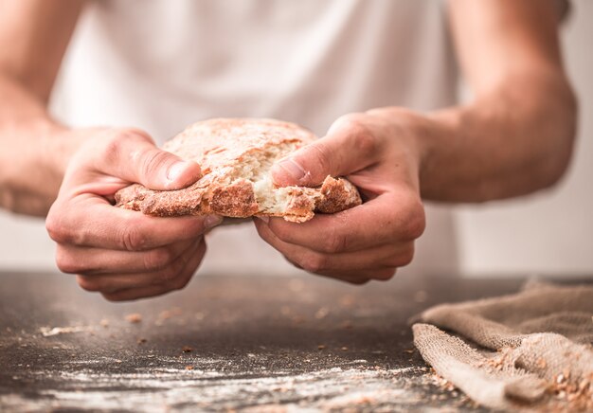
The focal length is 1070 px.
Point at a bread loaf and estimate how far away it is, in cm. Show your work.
Pixel: (241, 175)
Edge pixels: (119, 190), (354, 187)
Apparent size = √((354 - 119)² + (190 - 187)²) = 235 px
Physical size ≈ 13.5 cm
Depth = focal length × physical size / apparent size = 1070 × 13.5 / 235 = 61.5 cm
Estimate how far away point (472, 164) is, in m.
0.850
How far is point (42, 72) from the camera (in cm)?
89.6
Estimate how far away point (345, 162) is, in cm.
62.3
